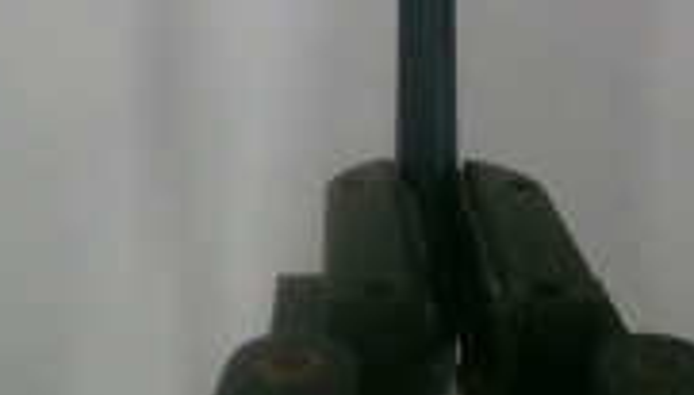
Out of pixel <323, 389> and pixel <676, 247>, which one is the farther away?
Pixel <676, 247>

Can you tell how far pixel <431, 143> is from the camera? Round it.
10 centimetres

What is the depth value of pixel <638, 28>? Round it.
17 centimetres

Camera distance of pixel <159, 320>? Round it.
15 centimetres

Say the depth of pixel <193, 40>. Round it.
15 centimetres

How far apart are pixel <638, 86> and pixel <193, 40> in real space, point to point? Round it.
9 centimetres

